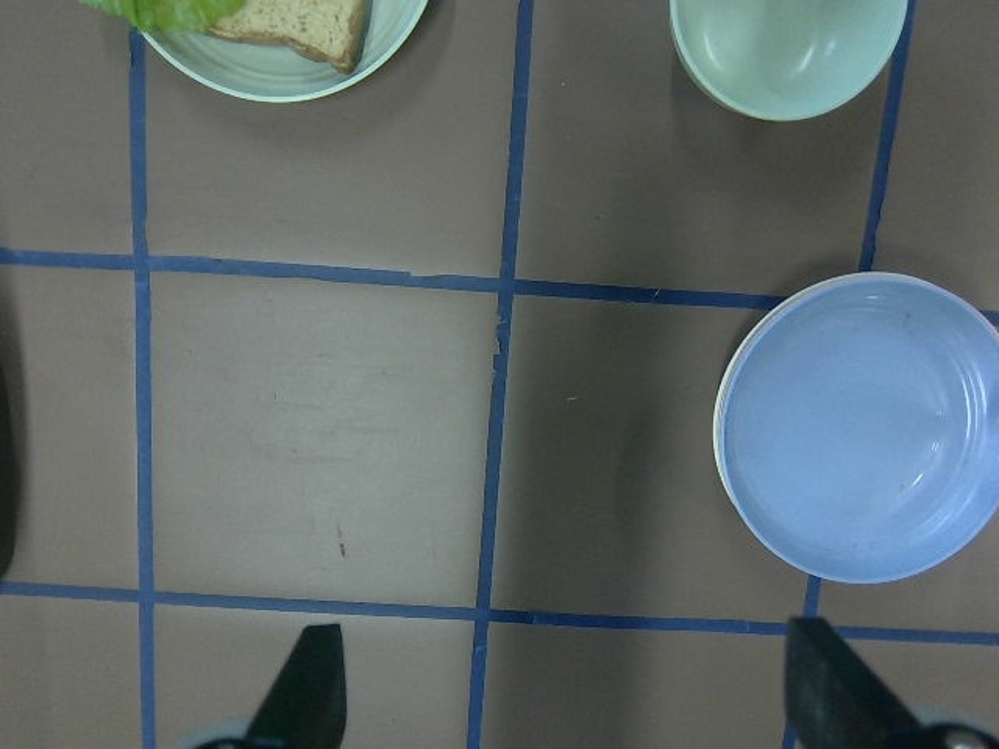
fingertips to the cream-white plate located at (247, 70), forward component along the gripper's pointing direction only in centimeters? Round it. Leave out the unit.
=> 32
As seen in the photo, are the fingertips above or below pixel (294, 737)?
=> above
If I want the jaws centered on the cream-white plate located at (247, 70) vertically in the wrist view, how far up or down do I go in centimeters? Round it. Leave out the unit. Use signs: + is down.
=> -22
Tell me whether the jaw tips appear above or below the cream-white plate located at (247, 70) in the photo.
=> below
